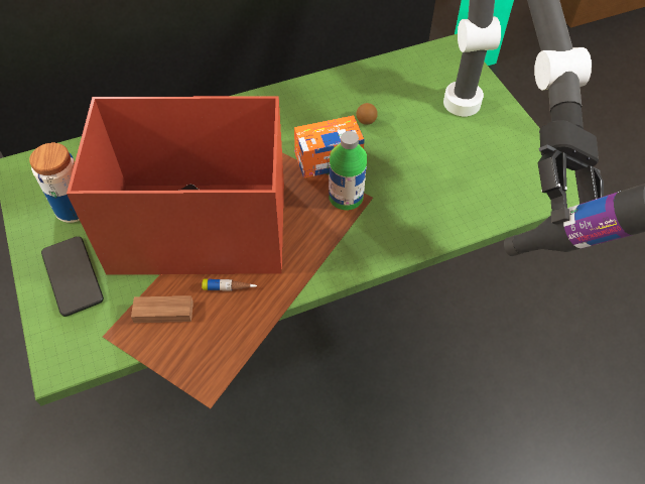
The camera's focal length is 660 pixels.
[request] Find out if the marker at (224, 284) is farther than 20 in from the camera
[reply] yep
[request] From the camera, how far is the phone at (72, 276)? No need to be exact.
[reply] about 44 in
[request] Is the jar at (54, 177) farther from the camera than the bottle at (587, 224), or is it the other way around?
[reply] the jar
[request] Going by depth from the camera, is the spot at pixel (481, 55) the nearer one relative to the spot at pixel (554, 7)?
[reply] nope
